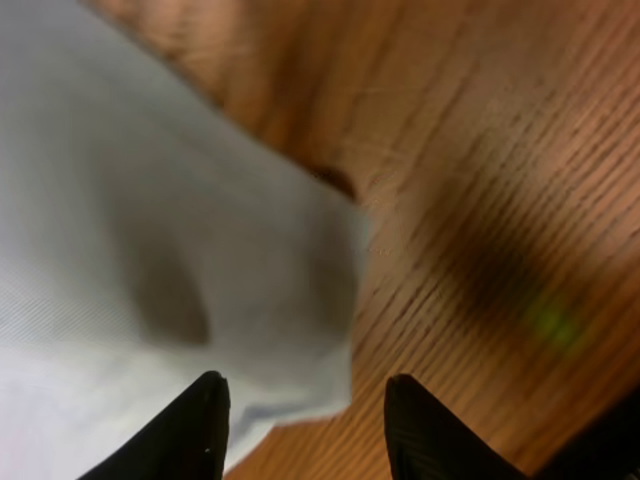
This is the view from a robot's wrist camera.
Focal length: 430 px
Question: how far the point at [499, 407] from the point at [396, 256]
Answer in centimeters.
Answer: It comes to 7.1 centimeters.

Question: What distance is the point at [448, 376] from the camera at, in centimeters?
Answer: The camera is 13.7 centimeters from the point at [448, 376].

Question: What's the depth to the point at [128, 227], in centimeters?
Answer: Roughly 10.4 centimeters from the viewpoint.

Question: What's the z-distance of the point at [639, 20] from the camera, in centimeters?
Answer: It's 9.5 centimeters away.

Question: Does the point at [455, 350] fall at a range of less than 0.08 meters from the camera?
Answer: no

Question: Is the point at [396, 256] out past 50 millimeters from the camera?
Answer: yes

